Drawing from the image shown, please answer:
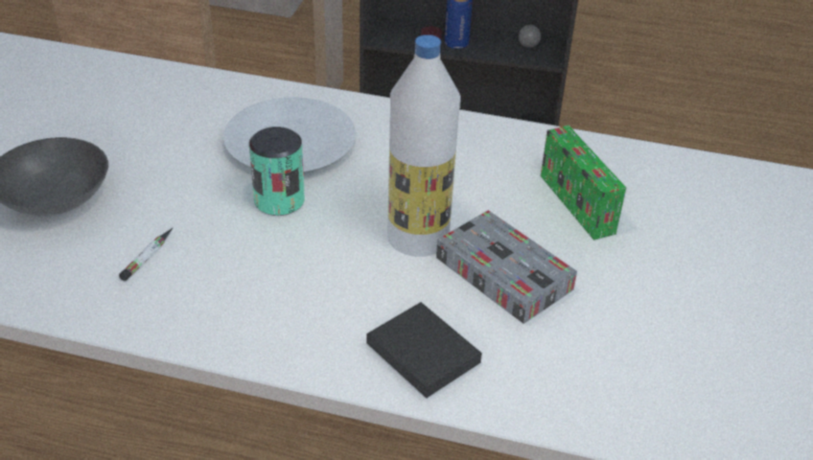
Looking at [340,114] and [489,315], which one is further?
[340,114]

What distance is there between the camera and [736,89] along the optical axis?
2.94 m

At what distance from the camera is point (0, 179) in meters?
1.40

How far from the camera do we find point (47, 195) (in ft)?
4.66

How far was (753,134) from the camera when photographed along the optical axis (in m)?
2.76

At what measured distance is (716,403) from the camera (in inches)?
45.83

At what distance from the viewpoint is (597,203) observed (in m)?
1.35

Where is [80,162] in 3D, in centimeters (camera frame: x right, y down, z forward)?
(-48.7, -10.1, 145.6)

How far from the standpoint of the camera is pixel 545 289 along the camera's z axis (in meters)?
1.25

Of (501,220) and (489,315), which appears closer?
(489,315)

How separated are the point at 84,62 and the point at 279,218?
55.9 centimetres

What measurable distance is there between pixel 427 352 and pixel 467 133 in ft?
1.64

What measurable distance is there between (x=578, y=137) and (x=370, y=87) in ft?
4.40

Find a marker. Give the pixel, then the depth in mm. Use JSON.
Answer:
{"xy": [144, 256], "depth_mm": 1314}

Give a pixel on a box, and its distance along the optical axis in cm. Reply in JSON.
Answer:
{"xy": [582, 182], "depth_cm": 137.5}

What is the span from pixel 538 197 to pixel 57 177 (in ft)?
2.35

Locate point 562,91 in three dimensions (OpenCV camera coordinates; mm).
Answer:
(396, -352, 2482)

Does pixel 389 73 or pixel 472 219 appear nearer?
pixel 472 219

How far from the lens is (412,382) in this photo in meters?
1.17
